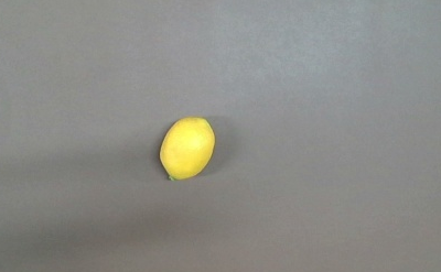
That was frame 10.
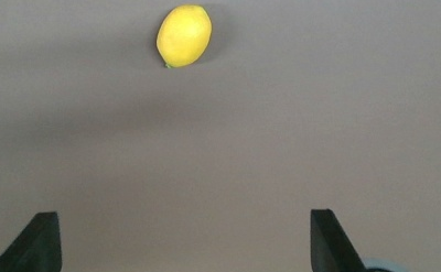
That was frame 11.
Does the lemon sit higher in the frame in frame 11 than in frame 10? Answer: yes
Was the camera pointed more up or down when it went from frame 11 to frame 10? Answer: up
